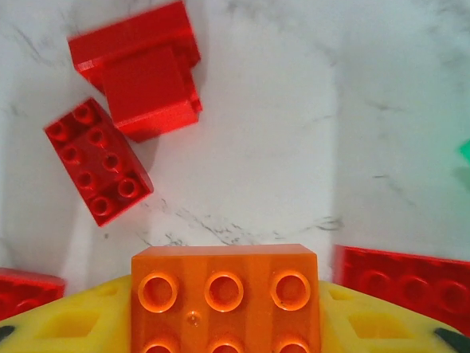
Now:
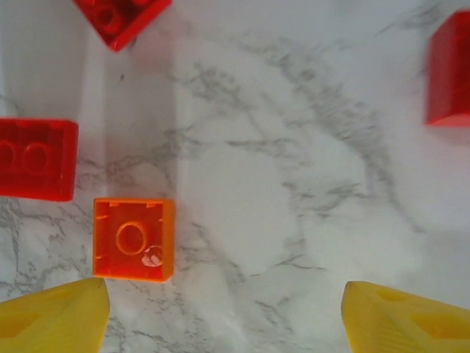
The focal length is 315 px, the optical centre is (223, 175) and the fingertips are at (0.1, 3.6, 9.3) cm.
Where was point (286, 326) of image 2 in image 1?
out of view
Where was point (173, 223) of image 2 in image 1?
out of view
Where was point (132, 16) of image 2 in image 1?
[121, 206]
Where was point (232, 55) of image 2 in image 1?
[196, 231]
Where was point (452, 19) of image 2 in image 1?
[344, 250]
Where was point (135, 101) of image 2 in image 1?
[115, 257]
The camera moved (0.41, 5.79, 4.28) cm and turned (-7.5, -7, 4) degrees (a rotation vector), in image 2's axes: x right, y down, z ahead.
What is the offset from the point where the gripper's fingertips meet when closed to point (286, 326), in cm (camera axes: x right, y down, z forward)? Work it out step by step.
Match in image 1: out of view, so can't triangulate
Depth ≈ 12.2 cm
Right of the camera = (x - centre x) × depth / focal length = (286 - 223) × 12.2 / 315 = 2.4 cm
Down from the camera = (y - centre y) × depth / focal length = (326 - 175) × 12.2 / 315 = 5.8 cm
Offset = (right, down, depth) - fingertips = (2.4, 5.8, 12.2) - (0.1, 3.6, 9.3) = (2.3, 2.2, 2.9) cm
Between the fingers? no
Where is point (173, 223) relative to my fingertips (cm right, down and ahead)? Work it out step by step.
Match in image 1: out of view, so can't triangulate
Depth ≈ 12.7 cm
Right of the camera = (x - centre x) × depth / focal length = (173 - 223) × 12.7 / 315 = -2.0 cm
Down from the camera = (y - centre y) × depth / focal length = (223 - 175) × 12.7 / 315 = 1.9 cm
Offset = (right, down, depth) - fingertips = (-2.0, 1.9, 12.7) - (0.1, 3.6, 9.3) = (-2.1, -1.7, 3.4) cm
Between the fingers? no
